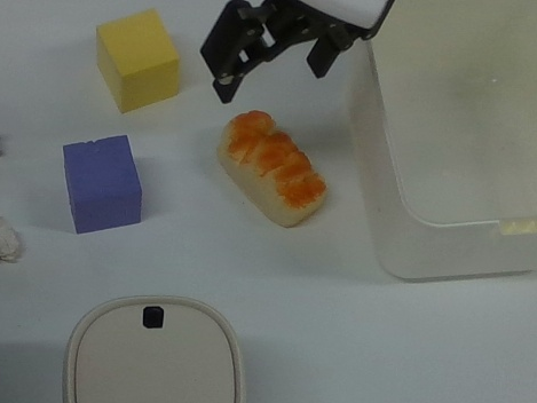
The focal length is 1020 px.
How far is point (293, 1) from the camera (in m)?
0.715
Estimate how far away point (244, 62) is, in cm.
76.8
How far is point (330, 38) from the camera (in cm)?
82.1
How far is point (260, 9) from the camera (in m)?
0.732
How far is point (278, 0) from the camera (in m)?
0.727
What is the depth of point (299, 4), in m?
0.714
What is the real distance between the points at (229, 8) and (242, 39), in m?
0.023
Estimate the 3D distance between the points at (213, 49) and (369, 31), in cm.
13.6
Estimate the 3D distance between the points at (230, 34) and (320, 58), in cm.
13.3
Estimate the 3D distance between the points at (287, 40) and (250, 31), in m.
0.038
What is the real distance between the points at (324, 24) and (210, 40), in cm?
8.7
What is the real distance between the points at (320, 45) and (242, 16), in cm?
13.5
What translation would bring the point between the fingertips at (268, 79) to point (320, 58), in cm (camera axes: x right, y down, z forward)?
4.3, -1.8, 0.3
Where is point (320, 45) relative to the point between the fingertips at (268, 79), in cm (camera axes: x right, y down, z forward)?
4.2, -2.8, -0.2
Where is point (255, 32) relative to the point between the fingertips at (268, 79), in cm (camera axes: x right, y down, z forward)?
-1.7, -2.3, -6.3
